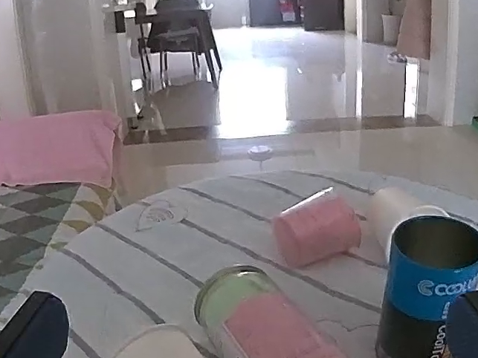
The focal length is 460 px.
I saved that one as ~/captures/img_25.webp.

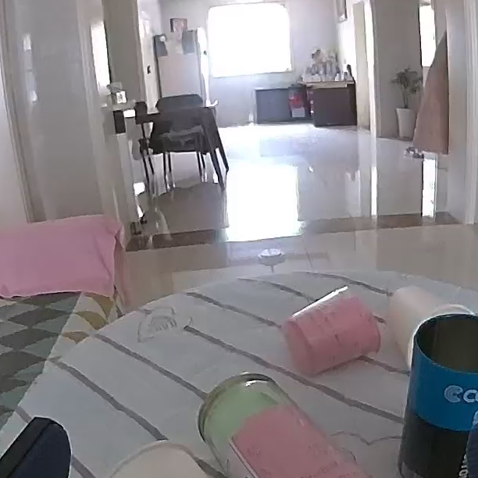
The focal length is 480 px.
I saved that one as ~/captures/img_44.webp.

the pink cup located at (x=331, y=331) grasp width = 8 cm.
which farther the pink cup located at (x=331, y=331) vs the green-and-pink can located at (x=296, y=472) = The pink cup.
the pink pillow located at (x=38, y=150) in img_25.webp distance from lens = 143 cm.
